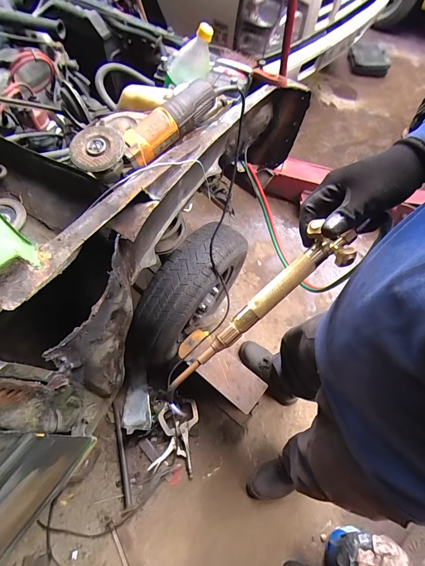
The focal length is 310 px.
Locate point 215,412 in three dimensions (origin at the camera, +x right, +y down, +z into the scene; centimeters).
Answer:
(1.2, 53.1, 127.3)

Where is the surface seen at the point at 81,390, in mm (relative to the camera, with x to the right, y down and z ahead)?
(-267, 220, 635)

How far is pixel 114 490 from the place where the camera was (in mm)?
1116

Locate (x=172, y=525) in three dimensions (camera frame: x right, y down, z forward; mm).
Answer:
(-137, 837, 1070)

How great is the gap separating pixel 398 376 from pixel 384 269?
10.5 cm

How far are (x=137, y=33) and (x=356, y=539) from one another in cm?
175.0

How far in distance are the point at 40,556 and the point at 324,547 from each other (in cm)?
94.7

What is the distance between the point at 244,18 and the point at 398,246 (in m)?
1.96

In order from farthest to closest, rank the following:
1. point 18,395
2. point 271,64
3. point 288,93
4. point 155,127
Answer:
point 271,64 → point 288,93 → point 155,127 → point 18,395

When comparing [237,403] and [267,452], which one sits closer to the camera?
[237,403]

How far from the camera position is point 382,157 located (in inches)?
15.08

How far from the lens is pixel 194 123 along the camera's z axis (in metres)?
0.60

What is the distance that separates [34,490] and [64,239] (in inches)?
15.00

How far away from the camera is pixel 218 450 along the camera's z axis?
1.20m

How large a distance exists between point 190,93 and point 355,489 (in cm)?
72.5

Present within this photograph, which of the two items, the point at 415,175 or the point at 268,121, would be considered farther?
the point at 268,121

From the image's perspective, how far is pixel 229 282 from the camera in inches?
50.92

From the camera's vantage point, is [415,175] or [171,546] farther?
[171,546]

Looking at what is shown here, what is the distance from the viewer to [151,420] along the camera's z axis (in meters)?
1.22

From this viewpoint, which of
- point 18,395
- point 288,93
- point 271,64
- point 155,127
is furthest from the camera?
point 271,64

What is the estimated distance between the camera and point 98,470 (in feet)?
3.80

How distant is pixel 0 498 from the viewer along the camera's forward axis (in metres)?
0.40

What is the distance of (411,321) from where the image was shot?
0.842ft
